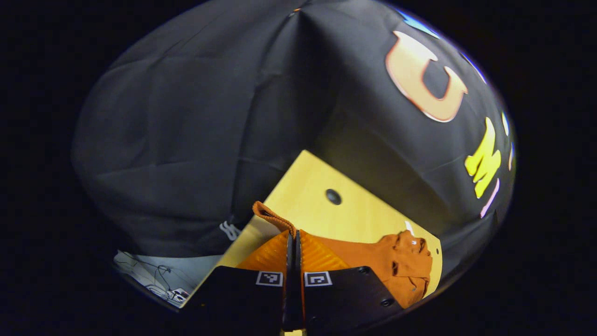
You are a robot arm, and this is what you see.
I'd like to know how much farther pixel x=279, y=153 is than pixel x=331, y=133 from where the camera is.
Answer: roughly 107 mm
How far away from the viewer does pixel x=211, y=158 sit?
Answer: roughly 393 mm
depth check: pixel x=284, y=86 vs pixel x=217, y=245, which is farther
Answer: pixel x=217, y=245
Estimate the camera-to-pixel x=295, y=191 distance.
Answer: roughly 305 mm
